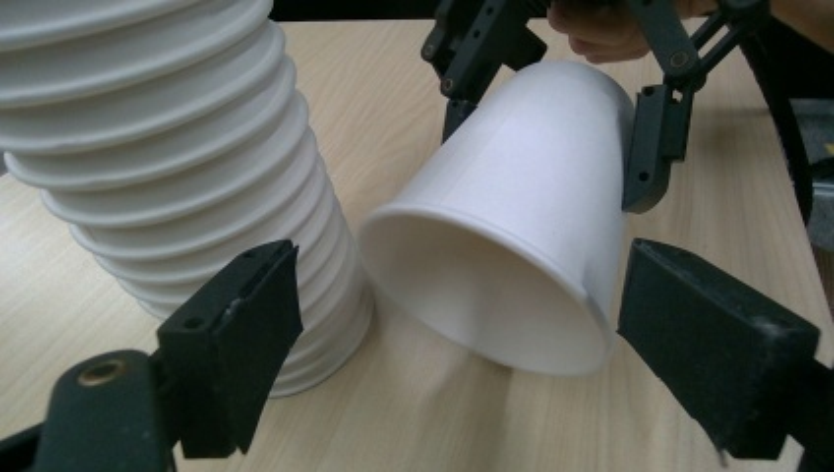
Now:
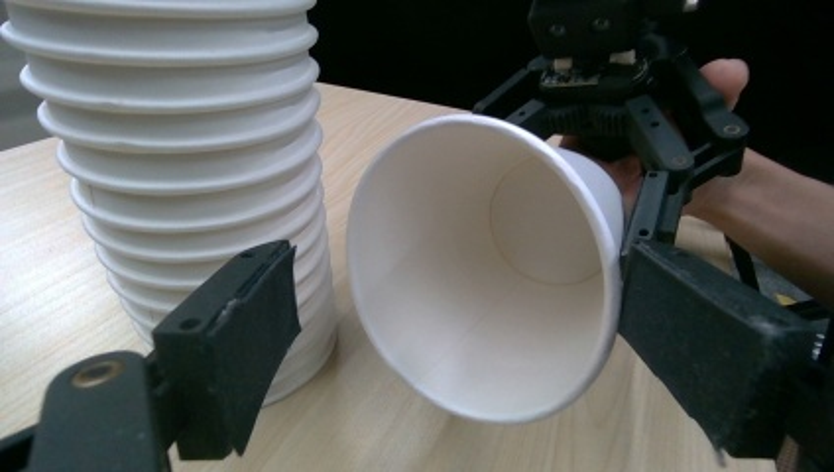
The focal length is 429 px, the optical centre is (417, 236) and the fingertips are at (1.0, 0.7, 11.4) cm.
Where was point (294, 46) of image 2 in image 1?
[246, 23]
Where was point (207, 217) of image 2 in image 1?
[209, 231]
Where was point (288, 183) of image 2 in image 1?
[284, 174]
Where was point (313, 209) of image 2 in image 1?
[318, 189]
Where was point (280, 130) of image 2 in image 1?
[260, 123]
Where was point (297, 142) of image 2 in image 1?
[283, 127]
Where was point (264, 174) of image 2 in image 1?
[256, 173]
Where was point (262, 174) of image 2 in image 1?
[254, 174]
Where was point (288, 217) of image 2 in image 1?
[293, 208]
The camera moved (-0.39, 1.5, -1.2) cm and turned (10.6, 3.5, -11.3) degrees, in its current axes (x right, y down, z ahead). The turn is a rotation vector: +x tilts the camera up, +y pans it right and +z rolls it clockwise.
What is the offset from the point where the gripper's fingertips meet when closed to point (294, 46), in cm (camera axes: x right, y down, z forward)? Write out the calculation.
Same point in image 1: (246, 23)
Lens distortion: small
Without the rotation = (246, 23) rotated by (-10.6, -3.5, 11.3) degrees = (265, 81)
Parallax in y = 81 − 46 = 35 px
Pixels from centre = 81 − 236 = -155 px
Depth = (focal length × move down − pixels from centre × move ahead) / parallax = (429 × 1.5 − (-155) × (-1.2)) / 35 = (643.5 − 186) / 35 = 457.5 / 35 = 13.1 cm
Right of the camera = (x − centre x) × depth / focal length = (294 − 417) × 13.1 / 429 = -3.8 cm
Down from the camera = (y − centre y) × depth / focal length = (46 − 236) × 13.1 / 429 = -5.8 cm
From the fingertips = (right, down, depth) − fingertips = (-3.8, -5.8, 13.1) − (1.0, 0.7, 11.4) = (-4.8, -6.5, 1.7) cm
Between the fingers? no
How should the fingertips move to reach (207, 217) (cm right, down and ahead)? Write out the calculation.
Same point in image 1: (209, 231)
Lens distortion: small
Without the rotation = (209, 231) rotated by (-10.6, -3.5, 11.3) degrees = (172, 266)
Parallax in y = 266 − 217 = 49 px
Pixels from centre = 266 − 236 = 30 px
Depth = (focal length × move down − pixels from centre × move ahead) / parallax = (429 × 1.5 − 30 × (-1.2)) / 49 = (643.5 − (-36)) / 49 = 679.5 / 49 = 13.9 cm
Right of the camera = (x − centre x) × depth / focal length = (207 − 417) × 13.9 / 429 = -6.8 cm
Down from the camera = (y − centre y) × depth / focal length = (217 − 236) × 13.9 / 429 = -0.6 cm
From the fingertips = (right, down, depth) − fingertips = (-6.8, -0.6, 13.9) − (1.0, 0.7, 11.4) = (-7.8, -1.3, 2.5) cm
Between the fingers? no
